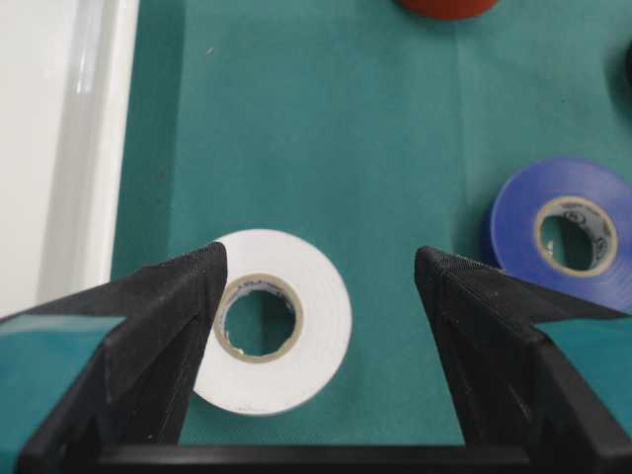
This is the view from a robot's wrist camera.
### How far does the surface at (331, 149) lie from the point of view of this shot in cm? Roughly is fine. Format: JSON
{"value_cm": 30}

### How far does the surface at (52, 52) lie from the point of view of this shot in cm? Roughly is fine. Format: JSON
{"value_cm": 31}

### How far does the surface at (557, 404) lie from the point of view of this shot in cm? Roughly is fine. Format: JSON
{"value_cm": 9}

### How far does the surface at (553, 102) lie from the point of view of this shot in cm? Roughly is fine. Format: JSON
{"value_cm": 32}

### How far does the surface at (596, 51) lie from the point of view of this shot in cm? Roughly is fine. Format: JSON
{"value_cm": 33}

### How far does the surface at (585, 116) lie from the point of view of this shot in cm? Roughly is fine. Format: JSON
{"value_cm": 31}

